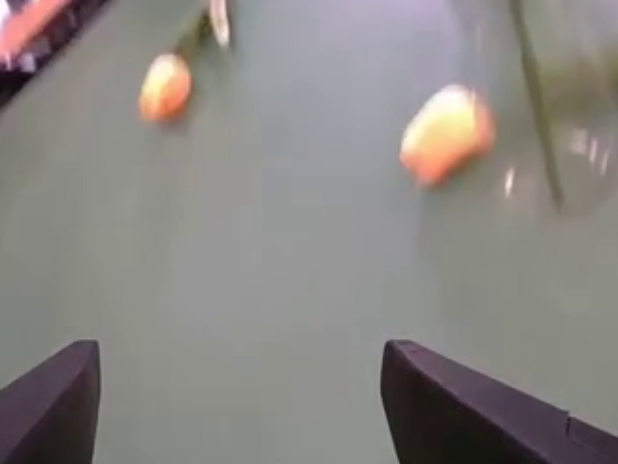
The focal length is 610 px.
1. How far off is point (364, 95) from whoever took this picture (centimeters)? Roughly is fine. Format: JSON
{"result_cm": 40}
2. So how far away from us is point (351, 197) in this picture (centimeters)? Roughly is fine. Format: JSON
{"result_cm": 36}
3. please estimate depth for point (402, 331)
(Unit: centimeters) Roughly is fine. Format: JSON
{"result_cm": 31}
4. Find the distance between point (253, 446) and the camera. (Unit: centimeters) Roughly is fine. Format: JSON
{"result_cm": 31}
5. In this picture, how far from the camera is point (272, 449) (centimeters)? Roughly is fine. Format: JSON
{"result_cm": 31}
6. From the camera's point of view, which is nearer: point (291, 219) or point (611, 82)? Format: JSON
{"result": "point (611, 82)"}
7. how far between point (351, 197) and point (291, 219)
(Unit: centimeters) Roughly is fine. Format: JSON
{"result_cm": 4}
